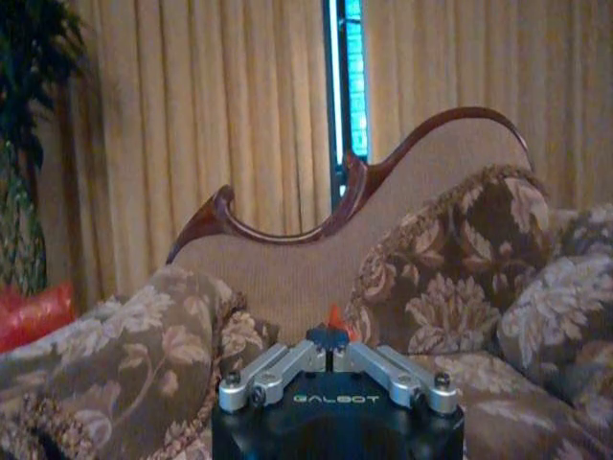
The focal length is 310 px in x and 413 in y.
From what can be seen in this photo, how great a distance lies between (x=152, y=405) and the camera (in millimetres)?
626

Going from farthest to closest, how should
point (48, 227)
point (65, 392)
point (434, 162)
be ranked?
point (48, 227) → point (434, 162) → point (65, 392)

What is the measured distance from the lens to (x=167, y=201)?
2023 millimetres

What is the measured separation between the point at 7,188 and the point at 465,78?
2413 mm

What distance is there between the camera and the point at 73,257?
198.5 centimetres

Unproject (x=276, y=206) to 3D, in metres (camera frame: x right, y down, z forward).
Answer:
(-0.225, -0.128, 2.006)

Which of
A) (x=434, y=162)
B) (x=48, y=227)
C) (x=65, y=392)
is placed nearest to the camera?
(x=65, y=392)

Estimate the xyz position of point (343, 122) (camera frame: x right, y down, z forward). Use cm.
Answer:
(20.4, -53.0, 198.7)

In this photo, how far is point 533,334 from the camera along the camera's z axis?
83.1 cm

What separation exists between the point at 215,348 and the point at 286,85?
1.369 meters

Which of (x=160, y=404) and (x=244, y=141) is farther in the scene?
(x=244, y=141)

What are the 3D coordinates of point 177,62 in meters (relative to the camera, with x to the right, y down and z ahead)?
(-0.825, -0.787, 1.913)

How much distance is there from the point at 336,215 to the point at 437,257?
498mm

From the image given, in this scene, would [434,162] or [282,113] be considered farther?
[282,113]

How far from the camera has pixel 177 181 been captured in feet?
6.582

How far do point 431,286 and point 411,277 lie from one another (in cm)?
6.9

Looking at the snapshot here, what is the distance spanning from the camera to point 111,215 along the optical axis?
199.0 centimetres

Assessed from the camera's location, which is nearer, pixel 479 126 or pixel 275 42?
pixel 479 126

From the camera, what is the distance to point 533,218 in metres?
1.119

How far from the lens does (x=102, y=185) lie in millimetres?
1971

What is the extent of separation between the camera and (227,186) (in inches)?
57.02

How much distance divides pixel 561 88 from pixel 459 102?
0.680m

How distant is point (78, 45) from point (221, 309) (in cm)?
134.4
